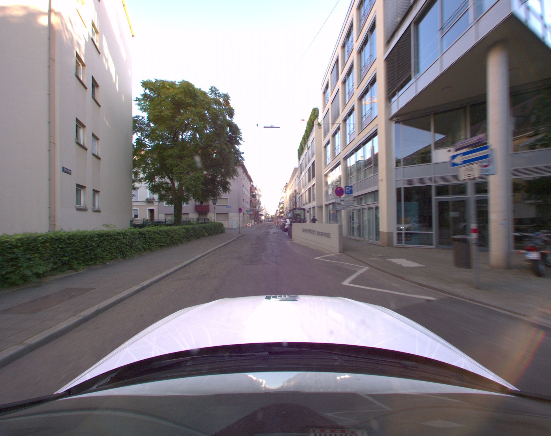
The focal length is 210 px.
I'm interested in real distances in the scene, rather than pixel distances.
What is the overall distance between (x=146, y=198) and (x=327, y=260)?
3909 centimetres

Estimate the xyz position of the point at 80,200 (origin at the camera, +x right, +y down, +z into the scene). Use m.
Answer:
(-9.01, -0.74, 9.35)

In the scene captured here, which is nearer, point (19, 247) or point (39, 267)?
point (19, 247)

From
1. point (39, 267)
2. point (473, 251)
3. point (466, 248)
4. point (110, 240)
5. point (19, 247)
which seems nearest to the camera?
point (19, 247)

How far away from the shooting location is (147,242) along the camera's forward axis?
9.52 metres

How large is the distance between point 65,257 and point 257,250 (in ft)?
20.9

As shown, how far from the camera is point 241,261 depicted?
744 cm

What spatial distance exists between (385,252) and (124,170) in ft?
59.6

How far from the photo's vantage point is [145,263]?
7.17 m

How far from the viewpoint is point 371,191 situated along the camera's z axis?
12843 millimetres

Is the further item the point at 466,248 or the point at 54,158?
the point at 466,248

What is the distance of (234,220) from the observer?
122 ft

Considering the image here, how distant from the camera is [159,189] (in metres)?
23.6

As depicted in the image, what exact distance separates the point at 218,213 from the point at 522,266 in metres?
36.5

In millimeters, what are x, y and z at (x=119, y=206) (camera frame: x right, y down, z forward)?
(-10983, -690, 14138)

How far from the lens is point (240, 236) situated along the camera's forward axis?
63.3 ft

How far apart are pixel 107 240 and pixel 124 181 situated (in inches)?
415

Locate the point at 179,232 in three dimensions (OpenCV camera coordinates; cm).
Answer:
(-602, 92, 1248)

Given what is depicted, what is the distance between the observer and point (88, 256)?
654 centimetres

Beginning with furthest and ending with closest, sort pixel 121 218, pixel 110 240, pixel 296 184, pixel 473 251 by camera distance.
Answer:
1. pixel 296 184
2. pixel 121 218
3. pixel 473 251
4. pixel 110 240

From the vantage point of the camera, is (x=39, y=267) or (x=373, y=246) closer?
(x=39, y=267)

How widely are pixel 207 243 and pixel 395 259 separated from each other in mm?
10447

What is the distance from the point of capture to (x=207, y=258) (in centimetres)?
842
